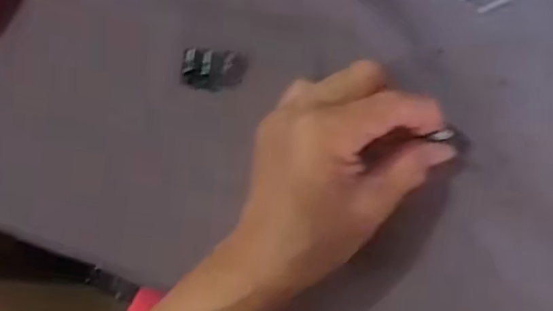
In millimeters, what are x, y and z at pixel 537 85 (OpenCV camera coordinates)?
(140, -38, 275)

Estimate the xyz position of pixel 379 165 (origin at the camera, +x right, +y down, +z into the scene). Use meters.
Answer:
(0.051, 0.005, 0.252)

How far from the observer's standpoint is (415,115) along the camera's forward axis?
250mm

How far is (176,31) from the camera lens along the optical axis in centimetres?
30.9

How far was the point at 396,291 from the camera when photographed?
286 millimetres

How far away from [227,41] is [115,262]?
0.495 ft

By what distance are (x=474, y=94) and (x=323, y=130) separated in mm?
105

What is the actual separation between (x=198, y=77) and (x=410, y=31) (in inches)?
4.96

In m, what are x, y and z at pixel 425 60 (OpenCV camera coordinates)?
(0.083, -0.053, 0.285)

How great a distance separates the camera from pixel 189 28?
30.9 cm

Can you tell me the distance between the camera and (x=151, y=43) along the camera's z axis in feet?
1.016

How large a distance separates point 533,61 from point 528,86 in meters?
0.014

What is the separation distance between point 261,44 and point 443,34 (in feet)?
0.339

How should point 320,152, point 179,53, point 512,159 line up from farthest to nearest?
point 179,53 > point 512,159 > point 320,152

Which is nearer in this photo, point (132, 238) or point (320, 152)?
point (320, 152)

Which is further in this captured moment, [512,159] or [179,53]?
[179,53]

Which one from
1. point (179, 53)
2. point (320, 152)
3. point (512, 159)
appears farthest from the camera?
point (179, 53)

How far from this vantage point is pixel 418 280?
0.929ft

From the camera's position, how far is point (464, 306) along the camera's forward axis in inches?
11.07

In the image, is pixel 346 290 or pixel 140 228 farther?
pixel 140 228

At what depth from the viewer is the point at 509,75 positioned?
279mm

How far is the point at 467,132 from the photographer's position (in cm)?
28.1

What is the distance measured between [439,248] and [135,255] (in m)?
0.181
